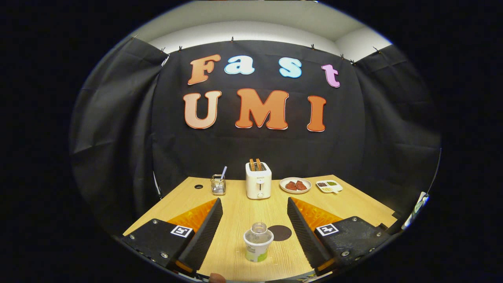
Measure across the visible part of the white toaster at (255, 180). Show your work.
True span ≈ 11.8 cm
Opposite edges: (245, 181), (271, 180)
Apparent span = sqrt((271 - 245)^2 + (181 - 180)^2) = 26 px
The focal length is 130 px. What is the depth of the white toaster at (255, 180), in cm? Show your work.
Depth = focal length * true span / apparent span = 130 * 11.8 / 26 = 59.0 cm
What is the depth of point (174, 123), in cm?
80.3
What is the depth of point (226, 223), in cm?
39.9
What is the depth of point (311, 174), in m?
0.905
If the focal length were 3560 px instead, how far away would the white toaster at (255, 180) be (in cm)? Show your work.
Depth = focal length * true span / apparent span = 3560 * 11.8 / 26 = 1615.7 cm
